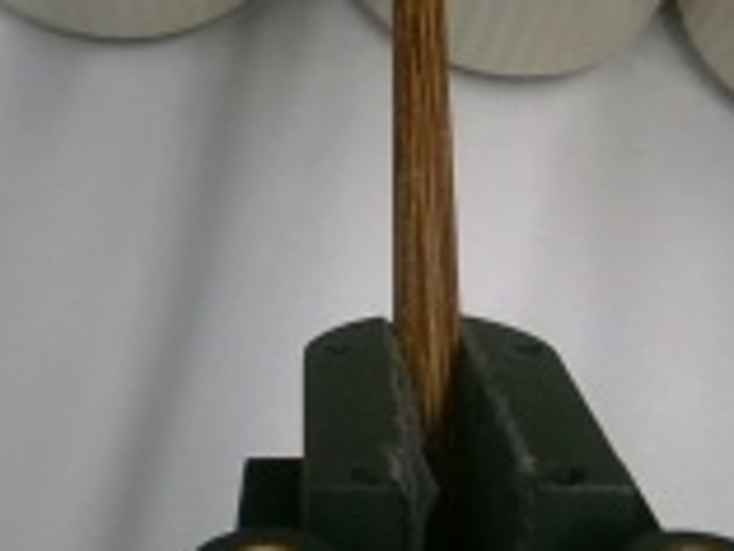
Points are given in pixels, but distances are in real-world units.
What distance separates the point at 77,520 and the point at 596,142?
0.149 metres

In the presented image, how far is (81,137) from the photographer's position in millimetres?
230

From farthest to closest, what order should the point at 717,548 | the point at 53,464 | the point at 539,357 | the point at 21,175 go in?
the point at 21,175 → the point at 53,464 → the point at 539,357 → the point at 717,548

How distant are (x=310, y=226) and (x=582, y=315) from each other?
2.52 inches

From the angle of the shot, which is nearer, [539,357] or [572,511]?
[572,511]

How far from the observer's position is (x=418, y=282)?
0.355 ft

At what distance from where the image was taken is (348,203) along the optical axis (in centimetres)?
23.3

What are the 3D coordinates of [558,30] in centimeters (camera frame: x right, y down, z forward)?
(4.3, -5.5, 23.6)

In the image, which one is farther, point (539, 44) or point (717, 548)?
point (539, 44)

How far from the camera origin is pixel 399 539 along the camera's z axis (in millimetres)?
76

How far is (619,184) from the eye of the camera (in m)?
0.247

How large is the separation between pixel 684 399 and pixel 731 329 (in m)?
0.022

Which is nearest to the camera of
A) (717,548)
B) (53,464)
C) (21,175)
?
(717,548)

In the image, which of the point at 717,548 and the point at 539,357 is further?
the point at 539,357

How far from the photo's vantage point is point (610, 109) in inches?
10.10

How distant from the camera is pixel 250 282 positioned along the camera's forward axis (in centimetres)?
22.1

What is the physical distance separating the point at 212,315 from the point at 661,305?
102 millimetres

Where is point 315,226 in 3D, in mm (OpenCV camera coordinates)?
(-12, -11, 229)

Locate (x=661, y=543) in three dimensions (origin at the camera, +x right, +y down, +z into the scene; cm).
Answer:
(2.1, 1.9, 7.3)

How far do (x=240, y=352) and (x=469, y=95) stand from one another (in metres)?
0.088

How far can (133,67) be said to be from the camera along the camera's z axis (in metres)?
0.240

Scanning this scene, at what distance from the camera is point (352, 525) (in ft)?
0.247

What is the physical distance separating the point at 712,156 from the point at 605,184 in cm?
3.0
